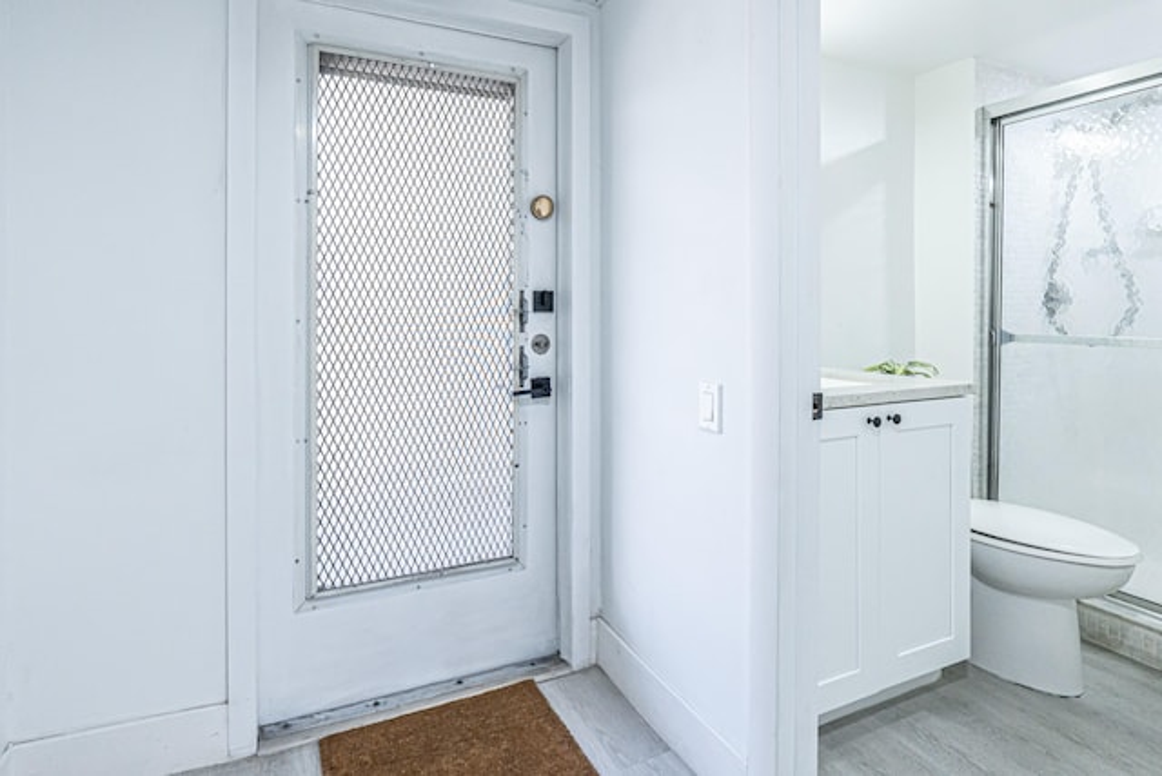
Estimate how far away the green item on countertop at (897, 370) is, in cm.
260.9
